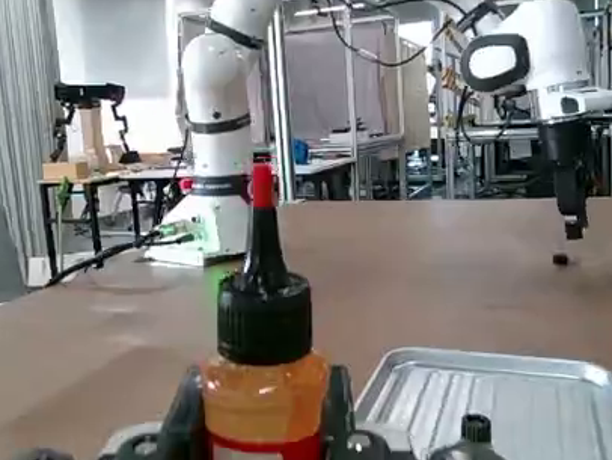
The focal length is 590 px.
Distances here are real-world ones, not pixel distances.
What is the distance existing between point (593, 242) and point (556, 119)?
1.120 ft

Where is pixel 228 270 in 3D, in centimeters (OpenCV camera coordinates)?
(-13.0, 6.7, 98.2)

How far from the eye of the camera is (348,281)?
0.872m

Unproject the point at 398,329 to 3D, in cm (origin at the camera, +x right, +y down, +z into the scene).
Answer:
(10.5, 11.2, 67.3)

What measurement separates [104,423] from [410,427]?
25.7 centimetres

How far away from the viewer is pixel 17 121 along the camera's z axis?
3.668m

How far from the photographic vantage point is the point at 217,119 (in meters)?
1.004

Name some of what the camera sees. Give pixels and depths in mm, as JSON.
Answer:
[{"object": "orange oil bottle", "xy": [258, 382], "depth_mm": 128}, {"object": "tray", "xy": [544, 423], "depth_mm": 458}]

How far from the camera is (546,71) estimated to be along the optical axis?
2.534ft

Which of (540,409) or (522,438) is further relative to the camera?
(540,409)

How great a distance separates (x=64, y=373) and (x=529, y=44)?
0.710 metres

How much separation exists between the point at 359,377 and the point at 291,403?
0.451 m

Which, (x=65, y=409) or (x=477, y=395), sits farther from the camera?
(x=65, y=409)

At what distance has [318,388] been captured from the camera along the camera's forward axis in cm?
13.1

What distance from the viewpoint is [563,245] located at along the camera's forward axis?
100.1 cm

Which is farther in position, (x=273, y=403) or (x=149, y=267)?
(x=149, y=267)

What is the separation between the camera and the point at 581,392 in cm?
49.8

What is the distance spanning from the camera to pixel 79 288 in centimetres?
93.5
